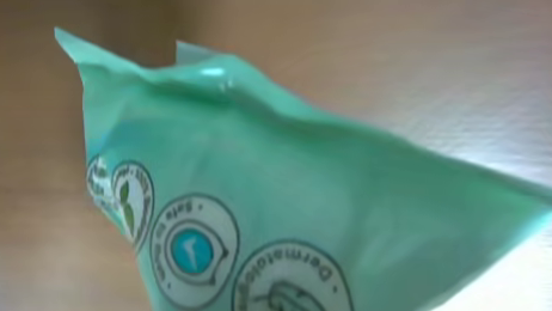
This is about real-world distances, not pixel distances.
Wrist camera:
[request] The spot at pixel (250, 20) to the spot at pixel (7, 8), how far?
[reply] 0.086 meters or so.
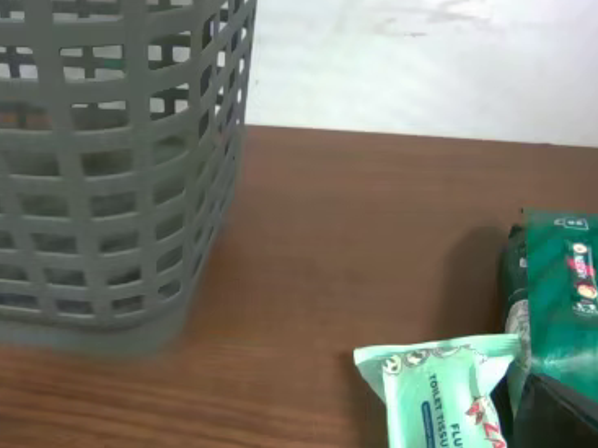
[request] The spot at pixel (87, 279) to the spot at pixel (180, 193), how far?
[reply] 0.065 meters or so.
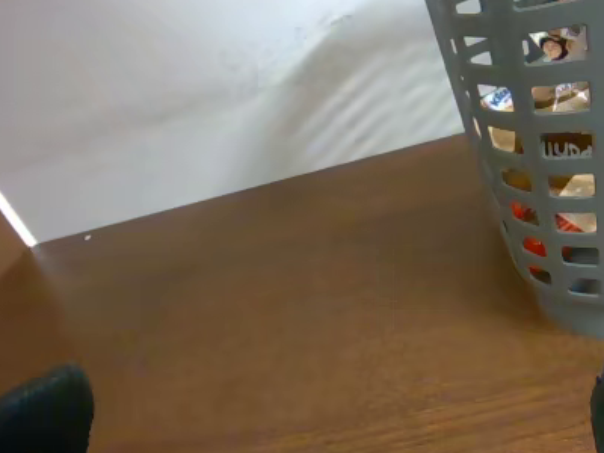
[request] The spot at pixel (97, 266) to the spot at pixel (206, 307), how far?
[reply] 0.229 meters or so.
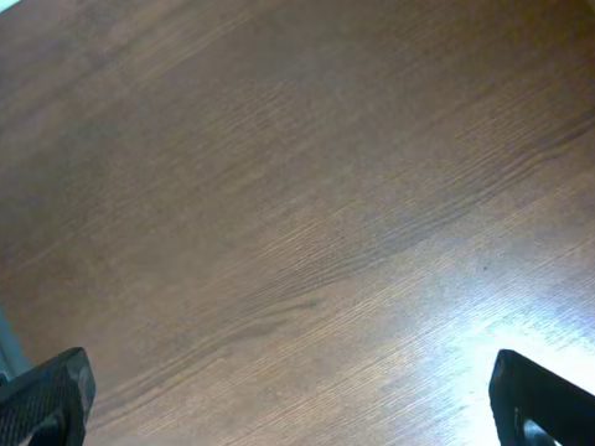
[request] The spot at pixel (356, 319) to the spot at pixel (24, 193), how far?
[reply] 0.352 meters or so.
